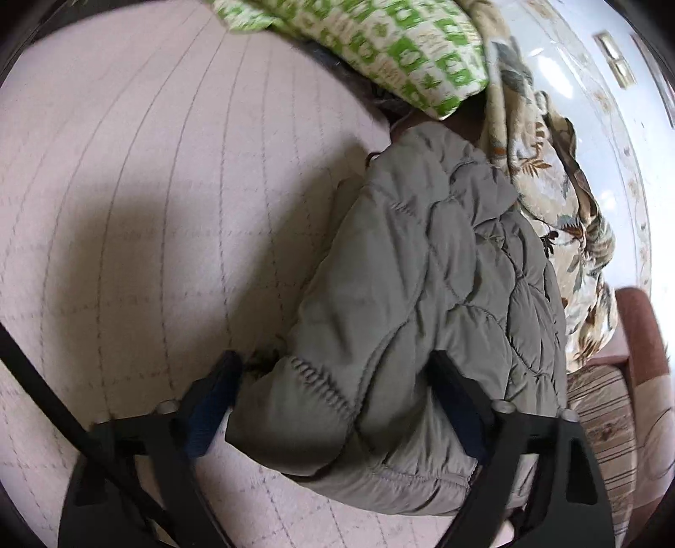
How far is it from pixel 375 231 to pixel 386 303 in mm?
33

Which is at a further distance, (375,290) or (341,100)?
(341,100)

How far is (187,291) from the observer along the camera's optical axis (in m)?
0.12

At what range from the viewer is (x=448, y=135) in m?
0.20

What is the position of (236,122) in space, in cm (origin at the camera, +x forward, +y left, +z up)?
(17.7, 8.5, 13.3)

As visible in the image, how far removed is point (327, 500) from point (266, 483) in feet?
0.15

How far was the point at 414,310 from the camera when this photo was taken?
0.11 m

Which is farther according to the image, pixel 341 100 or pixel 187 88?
pixel 341 100

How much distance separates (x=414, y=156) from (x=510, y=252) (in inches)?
5.00

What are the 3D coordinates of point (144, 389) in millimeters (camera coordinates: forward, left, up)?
(88, 89, -50)

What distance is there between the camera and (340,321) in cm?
8.9

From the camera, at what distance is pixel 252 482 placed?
0.334 ft

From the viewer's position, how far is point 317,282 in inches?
3.98

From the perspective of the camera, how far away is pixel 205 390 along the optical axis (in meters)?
0.08

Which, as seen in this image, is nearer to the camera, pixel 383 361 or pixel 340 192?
pixel 383 361

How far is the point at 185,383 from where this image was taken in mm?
102

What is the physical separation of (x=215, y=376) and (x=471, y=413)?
0.301 feet

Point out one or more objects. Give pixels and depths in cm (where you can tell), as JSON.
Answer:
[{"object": "grey-green quilted jacket", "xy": [426, 287], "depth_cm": 11.7}, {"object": "pink quilted mattress", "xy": [148, 202], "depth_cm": 11.6}, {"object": "striped cushion", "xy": [603, 426]}]
